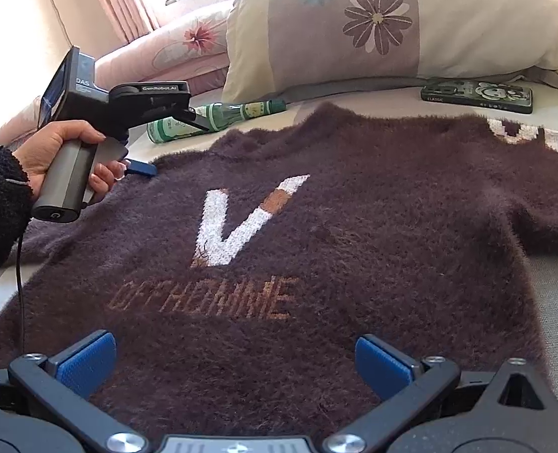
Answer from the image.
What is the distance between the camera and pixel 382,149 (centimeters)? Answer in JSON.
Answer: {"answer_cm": 34.0}
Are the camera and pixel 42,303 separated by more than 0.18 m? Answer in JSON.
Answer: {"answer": true}
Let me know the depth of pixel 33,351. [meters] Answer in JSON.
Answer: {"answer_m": 0.236}
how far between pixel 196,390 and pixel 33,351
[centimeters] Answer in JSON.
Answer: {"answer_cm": 16.1}
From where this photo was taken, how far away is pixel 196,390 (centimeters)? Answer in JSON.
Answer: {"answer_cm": 18.0}
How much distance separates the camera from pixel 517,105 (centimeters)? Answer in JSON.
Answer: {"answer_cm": 37.9}
